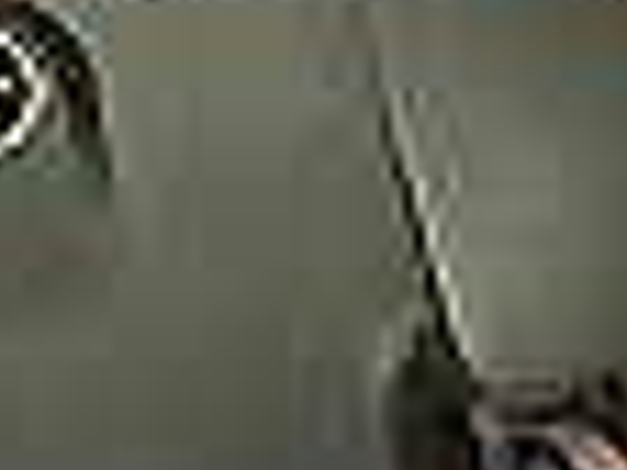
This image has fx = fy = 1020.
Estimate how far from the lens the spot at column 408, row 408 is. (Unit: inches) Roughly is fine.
Seen from the camera, the spot at column 408, row 408 lies at a depth of 17 inches.
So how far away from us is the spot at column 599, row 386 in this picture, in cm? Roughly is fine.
The spot at column 599, row 386 is at a depth of 47 centimeters.
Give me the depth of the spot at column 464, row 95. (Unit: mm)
Along the camera's viewing axis, the spot at column 464, row 95 is 497 millimeters out.
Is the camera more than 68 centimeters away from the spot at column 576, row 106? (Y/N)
N
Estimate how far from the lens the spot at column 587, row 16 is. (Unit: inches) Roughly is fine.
The camera is separated from the spot at column 587, row 16 by 21 inches.
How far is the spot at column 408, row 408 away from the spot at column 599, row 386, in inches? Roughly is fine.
Taking depth into account, the spot at column 408, row 408 and the spot at column 599, row 386 are 4 inches apart.
